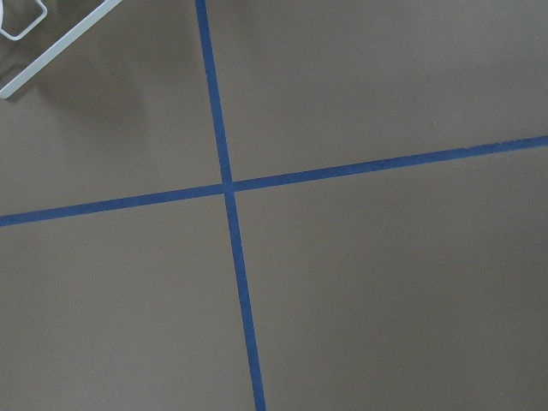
Prompt: Tell me the distance from the viewpoint to point (278, 338).
Response: 380 mm

Prompt: How far does point (497, 43) sit from point (63, 251)?
Response: 464 mm

Prompt: Range to point (497, 43)?
Response: 385 mm

